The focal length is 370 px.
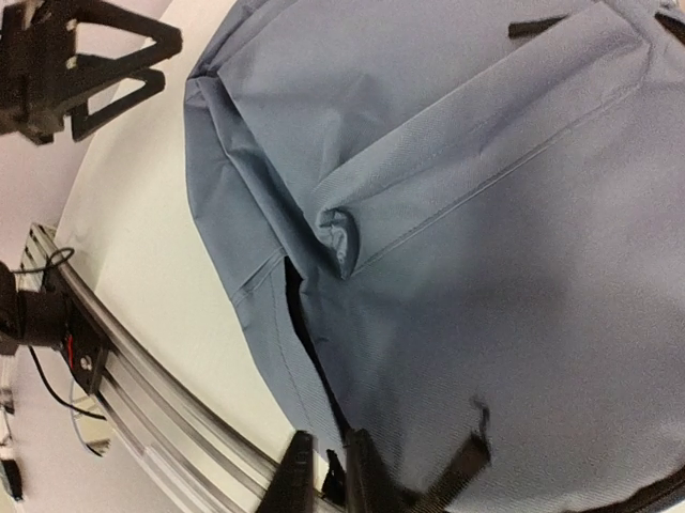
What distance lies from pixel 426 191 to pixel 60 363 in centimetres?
46.3

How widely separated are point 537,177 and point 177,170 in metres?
0.300

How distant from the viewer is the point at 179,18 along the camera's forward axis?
403 millimetres

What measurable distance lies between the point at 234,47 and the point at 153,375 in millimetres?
275

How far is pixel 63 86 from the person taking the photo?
128mm

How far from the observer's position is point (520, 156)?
6.71 inches

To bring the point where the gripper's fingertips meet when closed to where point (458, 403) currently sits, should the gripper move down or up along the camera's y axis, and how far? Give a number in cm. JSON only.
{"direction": "down", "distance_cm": 2.3}

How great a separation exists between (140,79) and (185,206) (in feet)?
0.393

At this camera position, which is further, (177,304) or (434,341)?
(177,304)

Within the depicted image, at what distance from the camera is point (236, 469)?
8.88 inches

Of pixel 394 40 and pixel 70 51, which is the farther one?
pixel 394 40

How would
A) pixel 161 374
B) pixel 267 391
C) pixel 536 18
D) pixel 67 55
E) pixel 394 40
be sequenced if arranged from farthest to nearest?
pixel 161 374
pixel 267 391
pixel 394 40
pixel 536 18
pixel 67 55

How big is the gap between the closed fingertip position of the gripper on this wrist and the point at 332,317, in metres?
0.112

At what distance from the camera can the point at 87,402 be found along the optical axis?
312 millimetres

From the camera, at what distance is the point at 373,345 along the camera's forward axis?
0.646 feet

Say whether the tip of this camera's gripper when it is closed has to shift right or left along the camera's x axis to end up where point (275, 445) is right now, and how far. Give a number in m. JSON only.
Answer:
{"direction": "left", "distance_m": 0.043}

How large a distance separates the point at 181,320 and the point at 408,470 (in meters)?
0.209

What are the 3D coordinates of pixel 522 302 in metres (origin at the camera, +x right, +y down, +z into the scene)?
(0.092, 0.022, 0.163)

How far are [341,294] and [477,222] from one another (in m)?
0.085

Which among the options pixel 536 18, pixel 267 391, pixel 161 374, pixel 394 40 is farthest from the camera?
pixel 161 374

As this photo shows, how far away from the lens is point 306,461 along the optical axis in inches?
2.89

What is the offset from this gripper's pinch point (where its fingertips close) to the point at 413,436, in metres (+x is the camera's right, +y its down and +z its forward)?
(0.039, 0.043, 0.082)

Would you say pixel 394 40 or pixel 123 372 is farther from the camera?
pixel 123 372

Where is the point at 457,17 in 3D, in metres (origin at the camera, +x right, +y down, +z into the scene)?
(0.071, -0.138, 0.173)

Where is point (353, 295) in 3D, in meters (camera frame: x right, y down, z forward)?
(0.011, 0.022, 0.208)

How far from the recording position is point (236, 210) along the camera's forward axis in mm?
242

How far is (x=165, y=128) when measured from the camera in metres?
0.347
